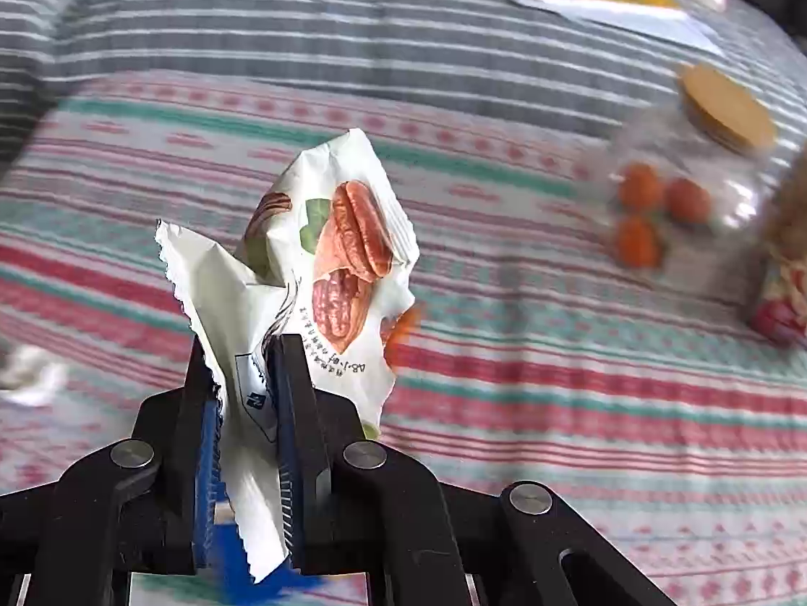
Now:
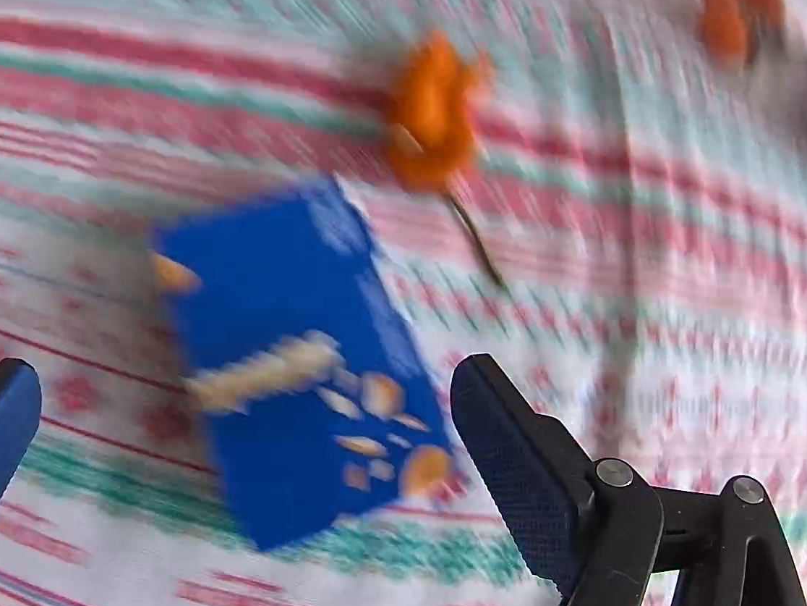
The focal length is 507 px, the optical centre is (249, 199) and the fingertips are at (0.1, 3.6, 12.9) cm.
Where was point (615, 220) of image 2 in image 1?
[509, 415]
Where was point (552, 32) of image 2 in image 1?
[478, 276]
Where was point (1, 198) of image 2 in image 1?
[91, 396]
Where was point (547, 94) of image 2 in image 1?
[466, 323]
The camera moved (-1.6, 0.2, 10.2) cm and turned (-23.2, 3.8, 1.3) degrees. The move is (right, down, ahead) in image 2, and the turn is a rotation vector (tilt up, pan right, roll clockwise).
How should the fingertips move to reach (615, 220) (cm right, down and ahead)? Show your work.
Match in image 1: (509, 415)
Lens distortion: too large to triangulate
Estimated depth ≈ 15.6 cm
Right of the camera ≈ 13.9 cm
Down from the camera ≈ 0.8 cm
From the fingertips = (right, down, depth) - fingertips = (13.9, 0.8, 15.6) - (0.1, 3.6, 12.9) = (13.8, -2.8, 2.7) cm
If I closed now, would that point be between the fingertips? no
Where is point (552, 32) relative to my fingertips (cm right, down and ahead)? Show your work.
Match in image 1: (478, 276)
Lens distortion: too large to triangulate
Estimated depth ≈ 19.2 cm
Right of the camera ≈ 13.8 cm
Down from the camera ≈ -7.6 cm
From the fingertips = (right, down, depth) - fingertips = (13.8, -7.6, 19.2) - (0.1, 3.6, 12.9) = (13.7, -11.2, 6.3) cm
If I closed now, would that point be between the fingertips? no
